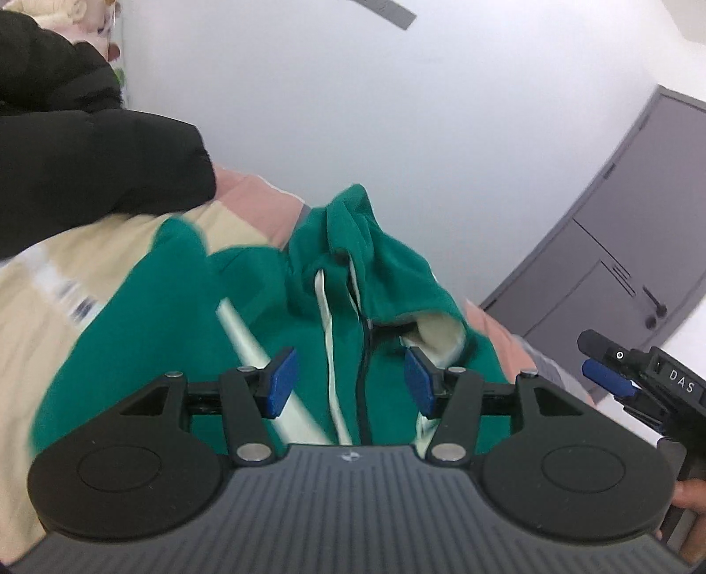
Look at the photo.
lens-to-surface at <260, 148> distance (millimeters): 1291
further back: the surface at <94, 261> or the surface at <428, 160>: surface at <428, 160>
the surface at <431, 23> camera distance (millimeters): 950
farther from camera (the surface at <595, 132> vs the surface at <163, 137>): surface at <595, 132>
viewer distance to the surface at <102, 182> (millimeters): 231
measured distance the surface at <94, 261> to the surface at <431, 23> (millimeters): 1327
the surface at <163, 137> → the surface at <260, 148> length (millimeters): 1116
